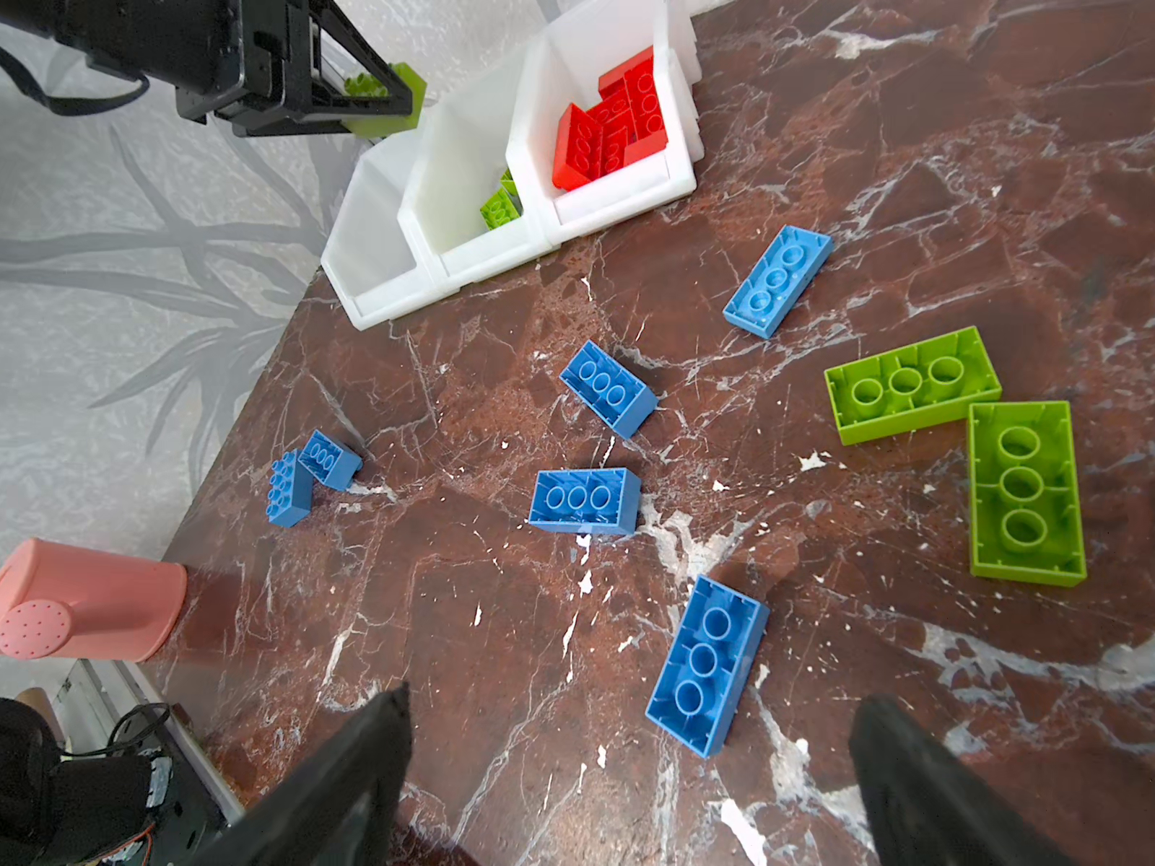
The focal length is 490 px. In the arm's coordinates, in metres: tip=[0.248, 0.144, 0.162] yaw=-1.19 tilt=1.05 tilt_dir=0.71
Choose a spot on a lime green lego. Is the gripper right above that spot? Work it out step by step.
Lime green lego: pixel (1024, 506)
Where the gripper would land: (789, 714)
Error right in the picture ≈ 0.102 m
Error up in the picture ≈ 0.065 m
Picture right, in the arm's axes = (cos(yaw), sin(yaw)) = (cos(-1.19), sin(-1.19)) = (0.372, -0.928)
Picture up, in the arm's axes = (-sin(yaw), cos(yaw)) = (0.928, 0.372)
Move = error right × picture right + error up × picture up = 0.102 × (0.372, -0.928) + 0.065 × (0.928, 0.372) = (0.098, -0.070) m
Target = tip + move = (0.248, 0.144) + (0.098, -0.070) = (0.346, 0.074) m
Distance to move = √(0.098² + (-0.070)²) = 0.120 m
Lined up (within 0.02 m)? 0.120 ≥ 0.02, so no
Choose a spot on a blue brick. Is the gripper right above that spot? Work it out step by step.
Blue brick: pixel (702, 680)
Where the gripper would land: (789, 714)
Error right in the picture ≈ -0.032 m
Error up in the picture ≈ 0.013 m
Picture right, in the arm's axes = (cos(yaw), sin(yaw)) = (cos(-1.19), sin(-1.19)) = (0.372, -0.928)
Picture up, in the arm's axes = (-sin(yaw), cos(yaw)) = (0.928, 0.372)
Move = error right × picture right + error up × picture up = -0.032 × (0.372, -0.928) + 0.013 × (0.928, 0.372) = (0.000, 0.035) m
Target = tip + move = (0.248, 0.144) + (0.000, 0.035) = (0.248, 0.179) m
Distance to move = √(0.000² + 0.035²) = 0.035 m
Lined up (within 0.02 m)? 0.035 ≥ 0.02, so no
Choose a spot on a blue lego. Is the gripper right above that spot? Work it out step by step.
Blue lego: pixel (595, 377)
Where the gripper would land: (789, 714)
Error right in the picture ≈ -0.089 m
Error up in the picture ≈ 0.182 m
Picture right, in the arm's axes = (cos(yaw), sin(yaw)) = (cos(-1.19), sin(-1.19)) = (0.372, -0.928)
Picture up, in the arm's axes = (-sin(yaw), cos(yaw)) = (0.928, 0.372)
Move = error right × picture right + error up × picture up = -0.089 × (0.372, -0.928) + 0.182 × (0.928, 0.372) = (0.136, 0.150) m
Target = tip + move = (0.248, 0.144) + (0.136, 0.150) = (0.384, 0.294) m
Distance to move = √(0.136² + 0.150²) = 0.202 m
Lined up (within 0.02 m)? 0.202 ≥ 0.02, so no
